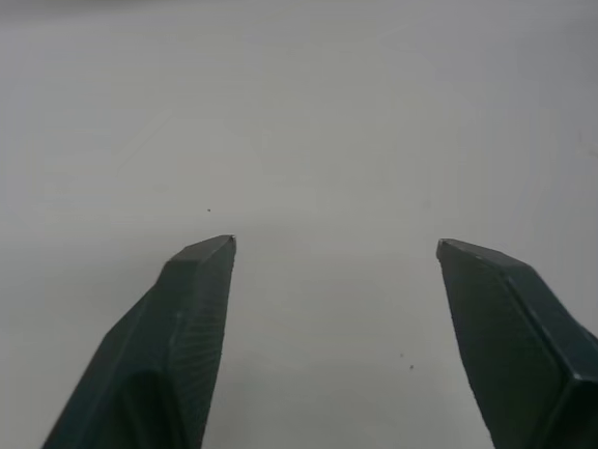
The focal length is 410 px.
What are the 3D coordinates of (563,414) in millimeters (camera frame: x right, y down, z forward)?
(38, 27, 57)

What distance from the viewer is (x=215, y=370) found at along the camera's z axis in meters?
0.077

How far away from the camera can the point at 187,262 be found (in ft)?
0.251

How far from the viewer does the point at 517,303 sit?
65 mm

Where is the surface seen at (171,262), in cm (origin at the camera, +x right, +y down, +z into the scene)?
(-2.4, 0.7, 7.7)

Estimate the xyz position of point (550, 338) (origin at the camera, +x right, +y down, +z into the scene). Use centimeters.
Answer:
(3.8, 1.7, 6.0)

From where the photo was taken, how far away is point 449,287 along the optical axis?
0.305ft

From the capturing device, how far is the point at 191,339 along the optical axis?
0.067 metres

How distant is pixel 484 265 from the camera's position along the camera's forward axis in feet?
0.247

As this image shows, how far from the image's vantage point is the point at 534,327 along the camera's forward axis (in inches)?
2.43

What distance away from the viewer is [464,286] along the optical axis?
0.085 m

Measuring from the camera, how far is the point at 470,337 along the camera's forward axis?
0.081 metres
